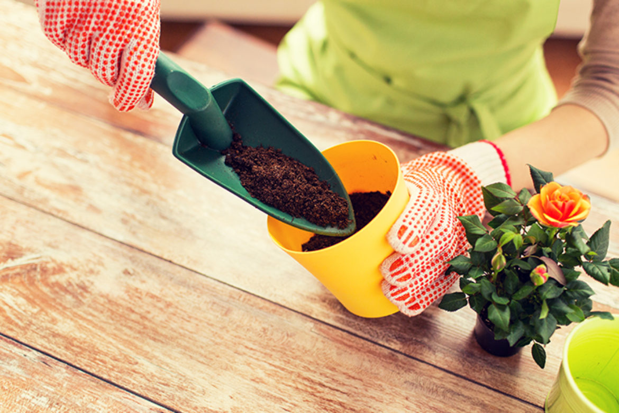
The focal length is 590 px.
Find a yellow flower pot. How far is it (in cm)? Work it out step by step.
Location: (363, 244)
Edge pixels: (342, 304), (371, 141)
Apparent size = sqrt((371 - 342)^2 + (304 - 141)^2) = 166 px
Real size ≈ 13.9 cm
Depth = focal length * real size / apparent size = 590 * 13.9 / 166 = 49.4 cm
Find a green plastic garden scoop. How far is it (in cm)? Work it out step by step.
Location: (248, 124)
Edge pixels: (156, 74), (353, 221)
Apparent size = sqrt((353 - 156)^2 + (221 - 74)^2) = 246 px
Real size ≈ 21.2 cm
Depth = focal length * real size / apparent size = 590 * 21.2 / 246 = 50.8 cm
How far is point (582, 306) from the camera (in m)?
0.429
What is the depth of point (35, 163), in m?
0.637
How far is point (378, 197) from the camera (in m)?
0.532
